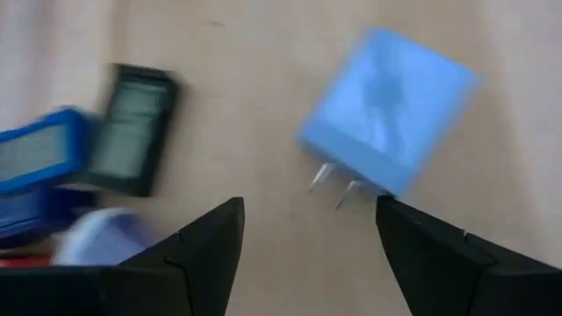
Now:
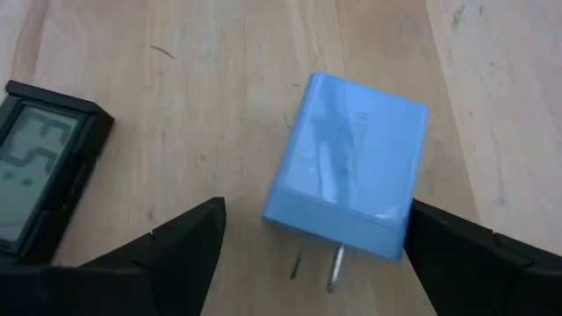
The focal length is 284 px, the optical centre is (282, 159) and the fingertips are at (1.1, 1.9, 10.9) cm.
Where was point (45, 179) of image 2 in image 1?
[147, 133]
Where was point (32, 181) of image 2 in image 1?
[139, 135]
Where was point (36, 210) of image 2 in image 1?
[141, 155]
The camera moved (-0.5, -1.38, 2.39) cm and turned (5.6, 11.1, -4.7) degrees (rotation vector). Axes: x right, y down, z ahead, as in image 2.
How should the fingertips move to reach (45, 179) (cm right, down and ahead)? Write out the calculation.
Same point in image 1: (147, 133)
Lens distortion: small
With the camera's turn undone = (147, 133) rotated by (-5.6, -11.1, 4.7) degrees = (75, 145)
Parallax in y = 145 − 179 = -34 px
Pixels from centre = 145 − 159 = -14 px
Depth = (focal length × move down − pixels from centre × move ahead) ÷ parallax = (284 × (-1.38) − (-14) × 2.39) ÷ (-34) = (-391.92 − (-33.46)) ÷ (-34) = -358.46 ÷ (-34) = 10.5 cm
Right of the camera = (x − centre x) × depth ÷ focal length = (45 − 282) × 10.5 ÷ 284 = -8.8 cm
Down from the camera = (y − centre y) × depth ÷ focal length = (179 − 159) × 10.5 ÷ 284 = 0.7 cm
Offset = (right, down, depth) − fingertips = (-8.8, 0.7, 10.5) − (1.1, 1.9, 10.9) = (-9.9, -1.2, -0.4) cm
Is that point where the fingertips would close? no
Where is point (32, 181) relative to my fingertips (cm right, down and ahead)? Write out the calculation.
Same point in image 1: (139, 135)
Lens distortion: small
With the camera's turn undone = (139, 135) rotated by (-5.6, -11.1, 4.7) degrees = (64, 146)
Parallax in y = 146 − 181 = -35 px
Pixels from centre = 146 − 159 = -13 px
Depth = (focal length × move down − pixels from centre × move ahead) ÷ parallax = (284 × (-1.38) − (-13) × 2.39) ÷ (-35) = (-391.92 − (-31.07)) ÷ (-35) = -360.85 ÷ (-35) = 10.3 cm
Right of the camera = (x − centre x) × depth ÷ focal length = (32 − 282) × 10.3 ÷ 284 = -9.1 cm
Down from the camera = (y − centre y) × depth ÷ focal length = (181 − 159) × 10.3 ÷ 284 = 0.8 cm
Offset = (right, down, depth) − fingertips = (-9.1, 0.8, 10.3) − (1.1, 1.9, 10.9) = (-10.2, -1.1, -0.6) cm
Is that point where the fingertips would close? no
